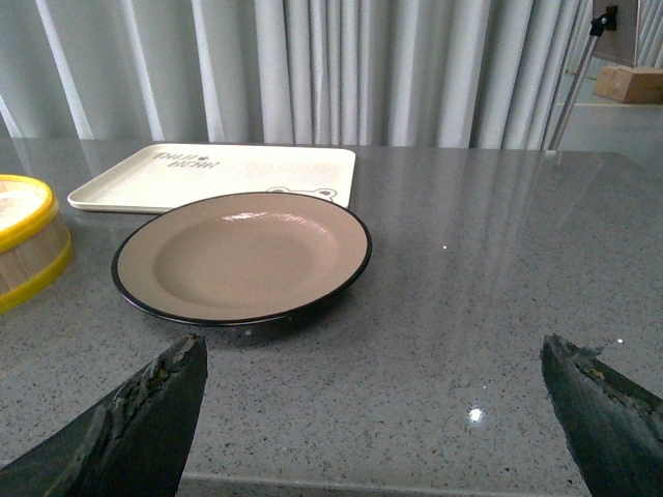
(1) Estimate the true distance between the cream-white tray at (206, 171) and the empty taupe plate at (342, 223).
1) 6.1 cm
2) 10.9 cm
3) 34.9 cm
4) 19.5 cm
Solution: 3
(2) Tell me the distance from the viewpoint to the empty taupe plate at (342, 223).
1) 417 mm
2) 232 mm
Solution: 1
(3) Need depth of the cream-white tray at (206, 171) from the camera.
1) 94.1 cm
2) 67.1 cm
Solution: 2
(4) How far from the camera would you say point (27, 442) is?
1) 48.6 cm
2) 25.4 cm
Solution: 2
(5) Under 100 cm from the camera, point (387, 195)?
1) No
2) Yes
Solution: 2
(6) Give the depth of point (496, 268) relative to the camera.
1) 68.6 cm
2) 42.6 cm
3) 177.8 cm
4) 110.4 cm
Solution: 2
